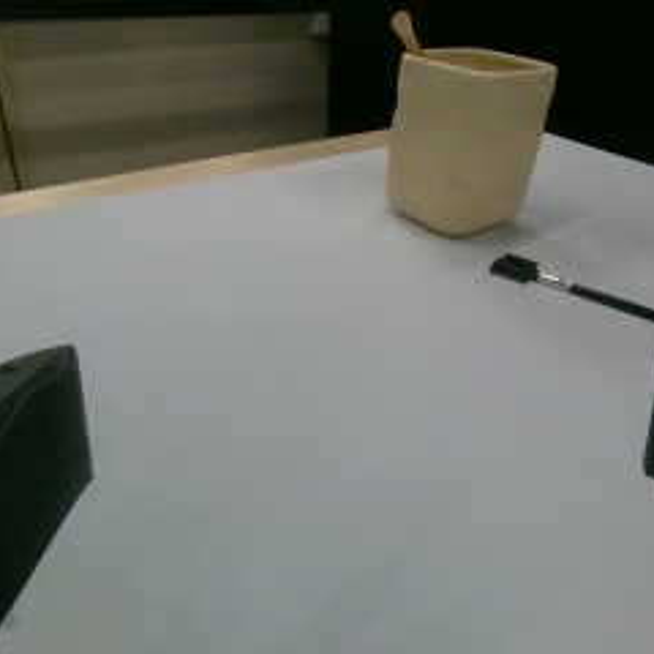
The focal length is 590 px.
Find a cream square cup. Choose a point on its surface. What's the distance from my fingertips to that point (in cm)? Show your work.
Where the fingertips would meet: pixel (359, 367), depth ~ 11.4 cm
Cream square cup: pixel (475, 94), depth ~ 35.8 cm
Forward = object depth - fingertip depth = 35.8 - 11.4 = 24.4 cm
Right of the fingertips ~ 9.2 cm
Down from the fingertips ~ -15.0 cm
Total distance = sqrt(forward**2 + right**2 + down**2) = sqrt(24.4**2 + 9.2**2 + (-15.0)**2) = 30.1 cm
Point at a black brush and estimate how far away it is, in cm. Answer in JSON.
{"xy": [513, 265], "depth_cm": 37.8}
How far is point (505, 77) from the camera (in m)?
0.353
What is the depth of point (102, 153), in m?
1.559
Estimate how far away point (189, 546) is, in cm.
20.0
